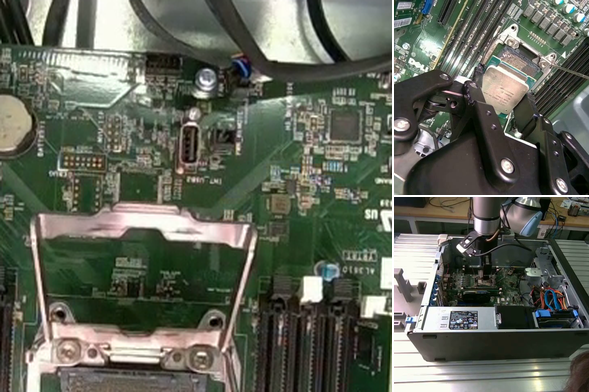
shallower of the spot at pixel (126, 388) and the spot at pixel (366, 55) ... spot at pixel (126, 388)
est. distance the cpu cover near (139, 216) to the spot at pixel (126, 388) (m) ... 0.074
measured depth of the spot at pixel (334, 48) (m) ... 0.223
